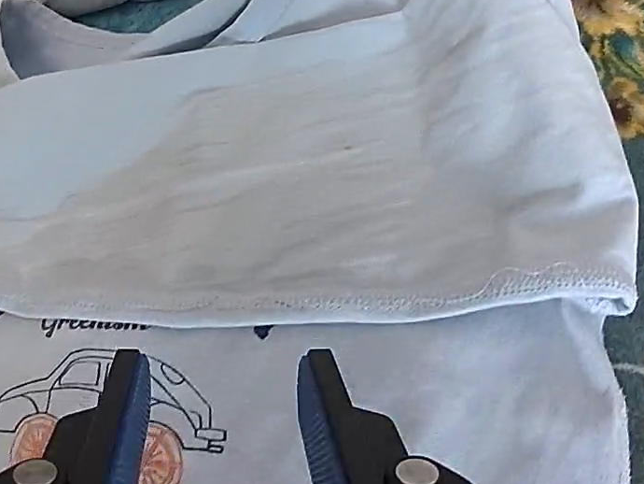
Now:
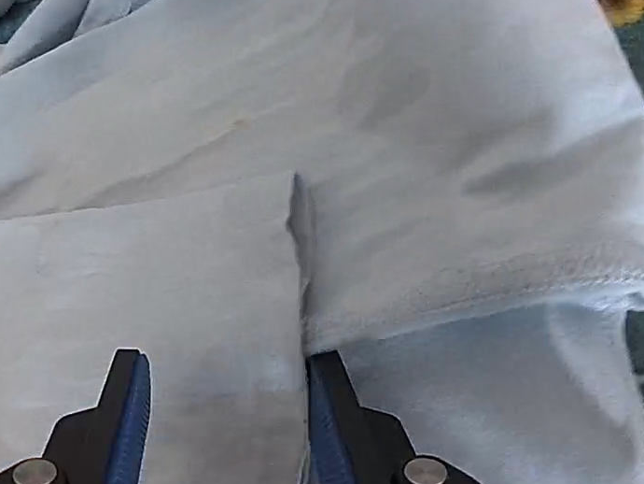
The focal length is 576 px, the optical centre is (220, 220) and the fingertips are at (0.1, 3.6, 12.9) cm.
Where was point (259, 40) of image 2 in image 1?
[371, 89]
